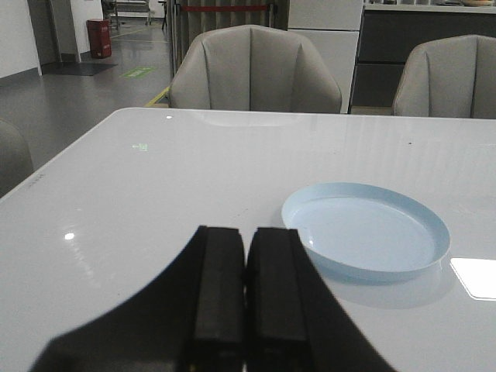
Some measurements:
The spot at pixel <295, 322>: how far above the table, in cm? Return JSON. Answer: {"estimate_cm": 19.6}
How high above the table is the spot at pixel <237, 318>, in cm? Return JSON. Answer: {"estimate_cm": 19.6}
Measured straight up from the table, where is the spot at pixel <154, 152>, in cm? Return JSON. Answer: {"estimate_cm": 0.0}
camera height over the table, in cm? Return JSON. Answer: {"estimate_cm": 25.6}
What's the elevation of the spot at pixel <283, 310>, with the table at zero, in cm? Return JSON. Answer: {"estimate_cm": 19.6}
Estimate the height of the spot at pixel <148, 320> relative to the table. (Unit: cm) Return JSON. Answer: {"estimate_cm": 20.0}
